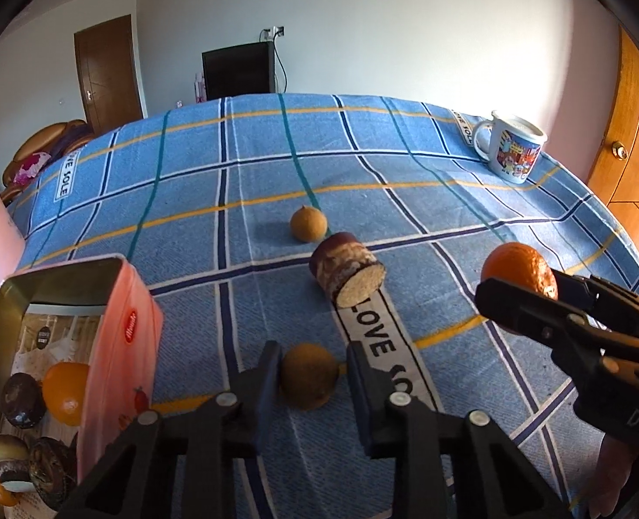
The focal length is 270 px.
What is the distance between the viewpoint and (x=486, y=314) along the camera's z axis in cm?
9.4

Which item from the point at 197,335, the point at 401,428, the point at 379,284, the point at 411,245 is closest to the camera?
the point at 401,428

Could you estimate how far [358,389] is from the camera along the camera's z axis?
8.4 centimetres

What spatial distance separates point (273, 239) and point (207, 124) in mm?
205

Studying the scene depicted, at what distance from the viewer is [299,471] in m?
0.084

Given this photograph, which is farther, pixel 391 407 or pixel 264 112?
pixel 264 112

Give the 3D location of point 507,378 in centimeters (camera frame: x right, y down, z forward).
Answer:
(11.2, 6.7, 11.6)

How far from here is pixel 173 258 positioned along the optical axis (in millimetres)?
166

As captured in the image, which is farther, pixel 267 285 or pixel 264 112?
pixel 264 112

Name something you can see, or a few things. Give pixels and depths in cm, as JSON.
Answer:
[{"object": "open pink biscuit tin", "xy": [123, 332], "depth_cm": 8.9}, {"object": "small brown round fruit", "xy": [310, 380], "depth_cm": 9.7}]

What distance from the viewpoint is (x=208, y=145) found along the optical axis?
268mm

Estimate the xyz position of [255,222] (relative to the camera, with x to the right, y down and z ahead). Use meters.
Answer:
(-0.048, -0.028, 0.198)

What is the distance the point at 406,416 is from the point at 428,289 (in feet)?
0.354

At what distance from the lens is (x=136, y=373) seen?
0.303ft

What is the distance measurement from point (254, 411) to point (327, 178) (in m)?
0.224

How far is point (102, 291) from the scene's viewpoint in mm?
122

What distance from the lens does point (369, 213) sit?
0.218m

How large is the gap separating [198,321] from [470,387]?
0.154 m
